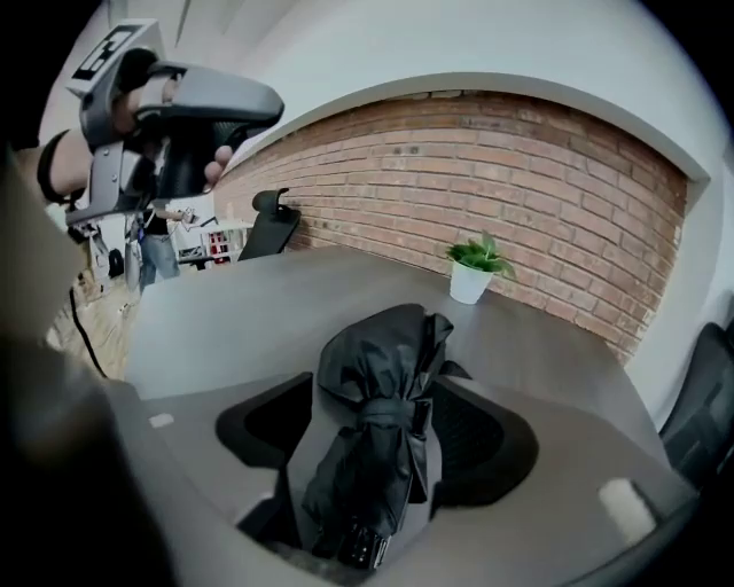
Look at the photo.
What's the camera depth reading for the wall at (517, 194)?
~38.6 centimetres
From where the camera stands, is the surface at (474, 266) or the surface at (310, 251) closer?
The surface at (474, 266)
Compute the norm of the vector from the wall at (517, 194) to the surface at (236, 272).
~86.4 centimetres
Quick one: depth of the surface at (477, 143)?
~40.0 centimetres
